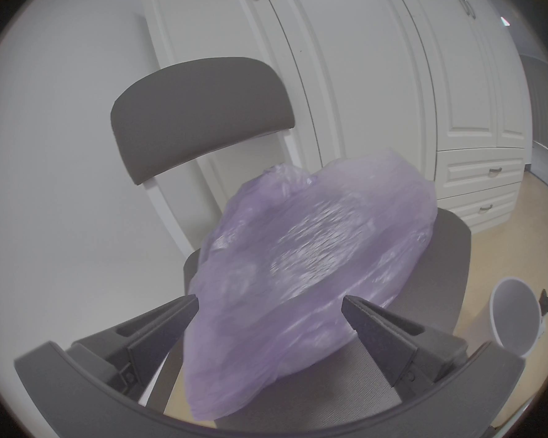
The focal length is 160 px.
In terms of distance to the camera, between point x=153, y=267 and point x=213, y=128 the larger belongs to point x=153, y=267.
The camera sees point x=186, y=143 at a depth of twenty-five centimetres.
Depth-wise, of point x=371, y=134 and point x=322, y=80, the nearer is point x=322, y=80.
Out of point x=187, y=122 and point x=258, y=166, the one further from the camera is point x=258, y=166.
